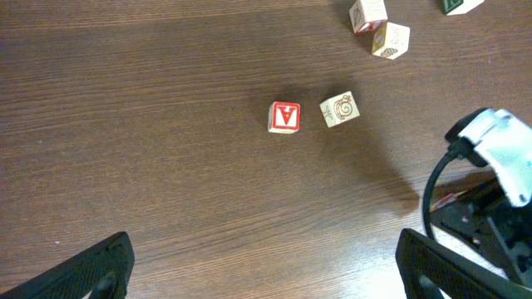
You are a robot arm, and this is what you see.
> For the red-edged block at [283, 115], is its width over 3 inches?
no
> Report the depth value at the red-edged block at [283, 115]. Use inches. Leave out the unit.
11.5
